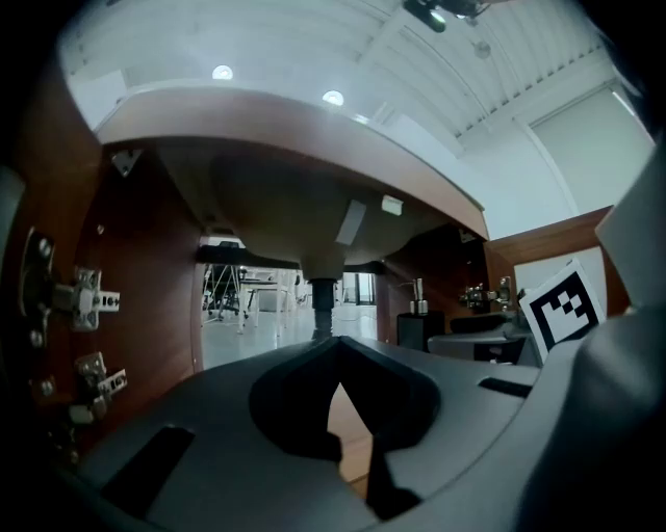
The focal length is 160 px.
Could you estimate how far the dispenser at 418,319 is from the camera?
It's about 0.214 metres away.
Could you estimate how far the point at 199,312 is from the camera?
It's about 0.316 metres away.
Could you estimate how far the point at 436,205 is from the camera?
It's about 0.152 metres away.
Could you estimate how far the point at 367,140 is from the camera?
It's about 0.122 metres away.
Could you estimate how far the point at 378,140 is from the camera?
It's about 0.129 metres away.
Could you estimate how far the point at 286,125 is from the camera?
It's about 0.089 metres away.
